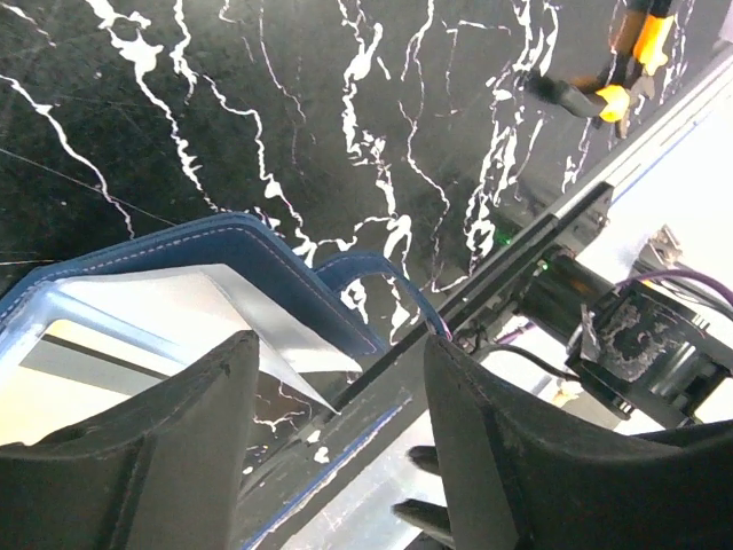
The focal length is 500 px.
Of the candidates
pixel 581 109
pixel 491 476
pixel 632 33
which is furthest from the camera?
pixel 632 33

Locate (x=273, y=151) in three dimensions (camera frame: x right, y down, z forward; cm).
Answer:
(-3.4, -4.5, 18.0)

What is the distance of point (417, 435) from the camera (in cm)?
48.8

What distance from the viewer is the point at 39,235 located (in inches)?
5.53

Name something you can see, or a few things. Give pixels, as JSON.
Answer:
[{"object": "card holder", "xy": [213, 241]}]

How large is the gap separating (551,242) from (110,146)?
1.155ft

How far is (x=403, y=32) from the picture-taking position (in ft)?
0.62

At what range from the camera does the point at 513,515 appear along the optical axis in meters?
0.07

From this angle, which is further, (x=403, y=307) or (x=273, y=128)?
(x=403, y=307)

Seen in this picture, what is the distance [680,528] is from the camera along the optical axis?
0.04 metres

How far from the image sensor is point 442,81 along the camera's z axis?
22.0 cm

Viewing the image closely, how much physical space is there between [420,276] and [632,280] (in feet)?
0.58

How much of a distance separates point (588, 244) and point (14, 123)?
46.1 cm

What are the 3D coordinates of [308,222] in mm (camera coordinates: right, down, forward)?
(-25, -23, 215)

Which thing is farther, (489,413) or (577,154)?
(577,154)

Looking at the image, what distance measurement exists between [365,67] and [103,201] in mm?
105

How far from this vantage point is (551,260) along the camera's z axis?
1.338 ft

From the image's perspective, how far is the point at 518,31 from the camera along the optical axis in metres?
0.23
